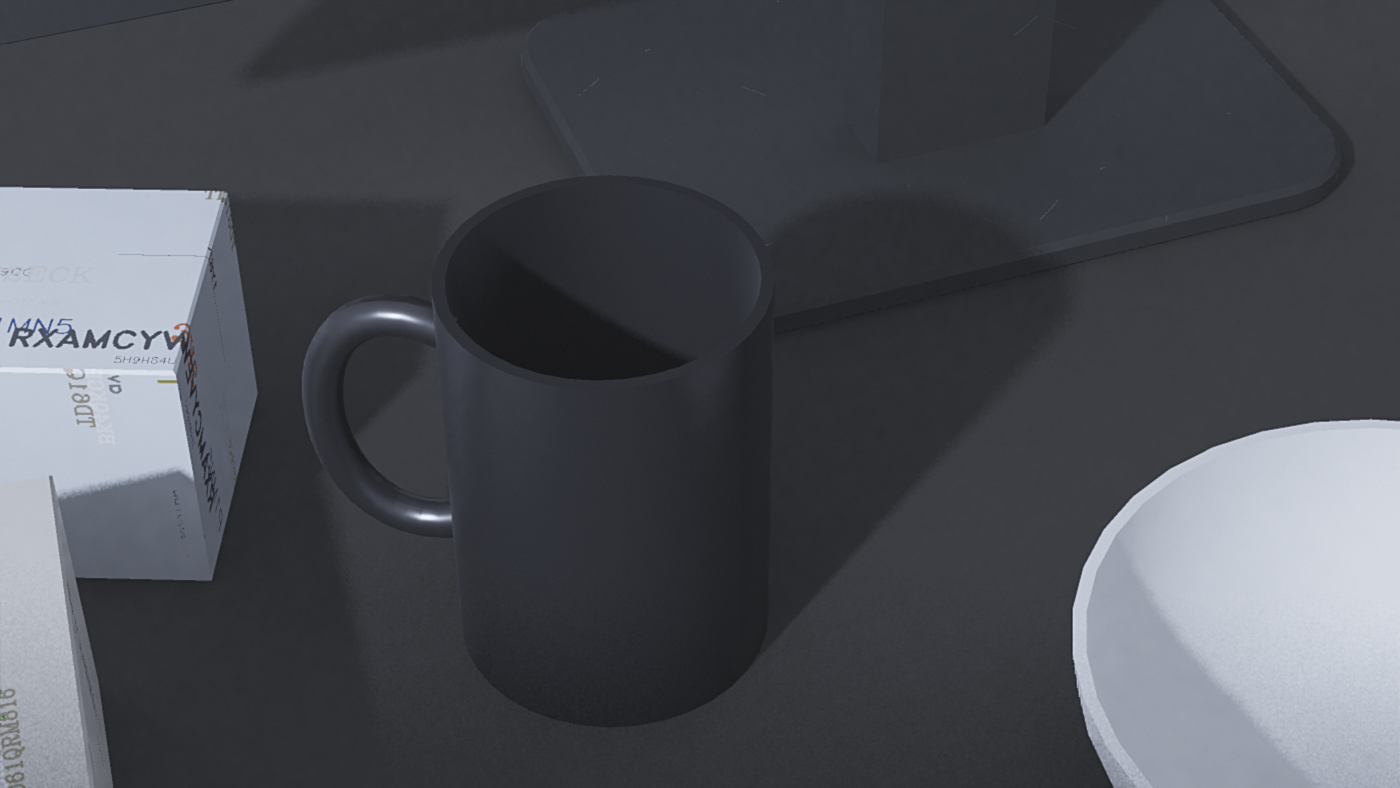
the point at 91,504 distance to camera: 66.7 centimetres
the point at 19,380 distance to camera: 64.1 centimetres
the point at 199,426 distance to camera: 66.5 centimetres
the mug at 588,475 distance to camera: 59.2 centimetres
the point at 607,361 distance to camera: 66.8 centimetres
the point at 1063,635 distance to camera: 66.9 centimetres
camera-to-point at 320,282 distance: 77.6 centimetres
